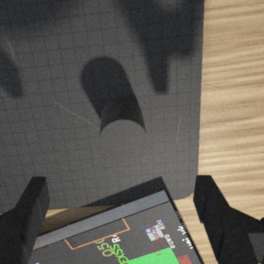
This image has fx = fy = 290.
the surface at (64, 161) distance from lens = 19.3 cm.
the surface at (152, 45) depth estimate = 16.3 cm.
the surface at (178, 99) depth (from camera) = 17.8 cm.
